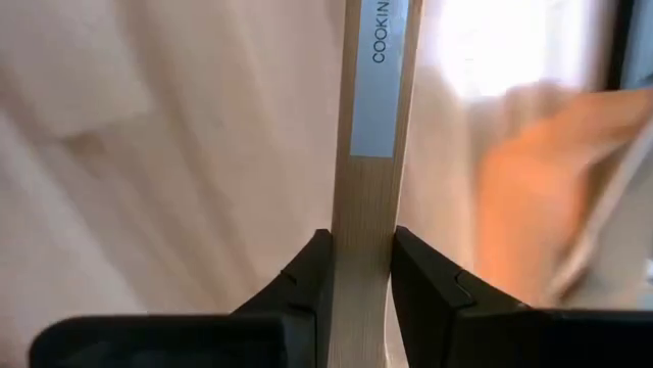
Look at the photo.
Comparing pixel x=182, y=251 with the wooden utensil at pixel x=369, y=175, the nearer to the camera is the wooden utensil at pixel x=369, y=175.
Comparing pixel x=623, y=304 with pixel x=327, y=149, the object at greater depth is pixel x=623, y=304.
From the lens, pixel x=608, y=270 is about thirty-eight centimetres away.
